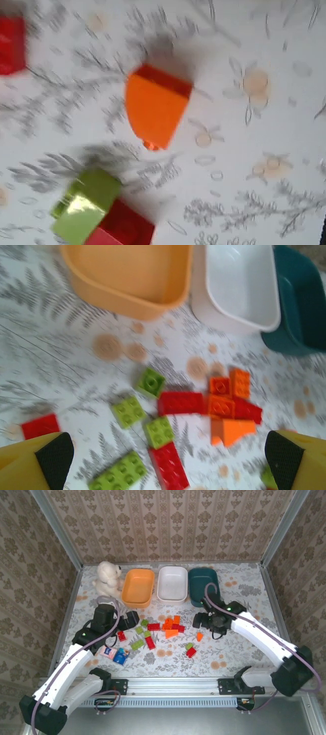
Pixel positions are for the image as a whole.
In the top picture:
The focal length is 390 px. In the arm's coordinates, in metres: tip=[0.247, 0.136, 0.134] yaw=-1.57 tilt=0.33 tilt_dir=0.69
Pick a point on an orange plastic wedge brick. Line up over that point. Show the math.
Orange plastic wedge brick: pixel (157, 108)
Where the gripper would land: (196, 105)
Gap right in the image: about -0.016 m
Gap up in the image: about 0.006 m
Image right, in the arm's axes = (cos(yaw), sin(yaw)) = (cos(-1.57), sin(-1.57)) = (0.001, -1.000)
Image up, in the arm's axes = (-sin(yaw), cos(yaw)) = (1.000, 0.001)
Move = gap right * image right + gap up * image up = -0.016 * (0.001, -1.000) + 0.006 * (1.000, 0.001) = (0.006, 0.016) m
New position = tip + move = (0.247, 0.136) + (0.006, 0.016) = (0.253, 0.152) m
Distance to move = sqrt(0.006^2 + 0.016^2) = 0.017 m
Lined up before the move (within 0.02 m)? 0.017 < 0.02, so yes
